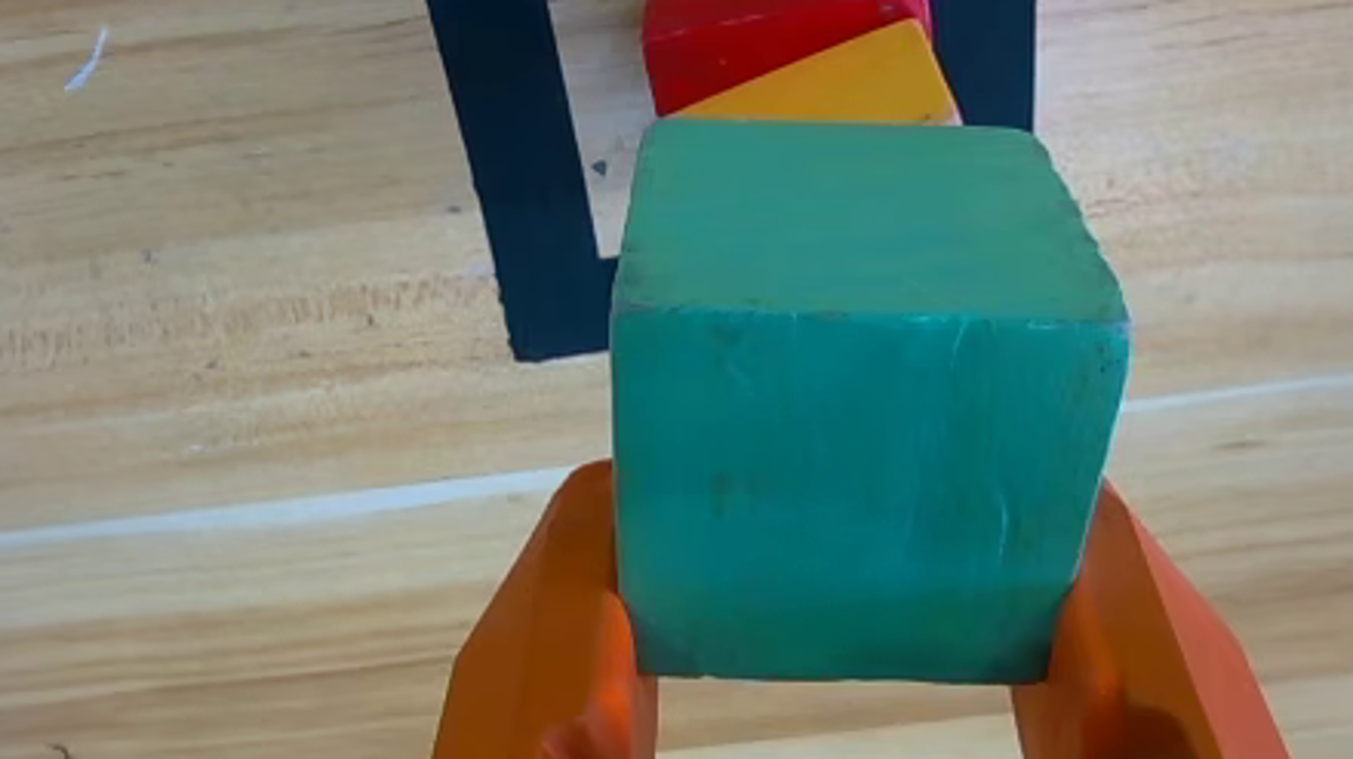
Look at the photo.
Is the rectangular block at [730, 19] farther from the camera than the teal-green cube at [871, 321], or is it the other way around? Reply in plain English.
Of the rectangular block at [730, 19] and the teal-green cube at [871, 321], the one sitting further away is the rectangular block.
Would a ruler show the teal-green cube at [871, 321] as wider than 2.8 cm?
yes
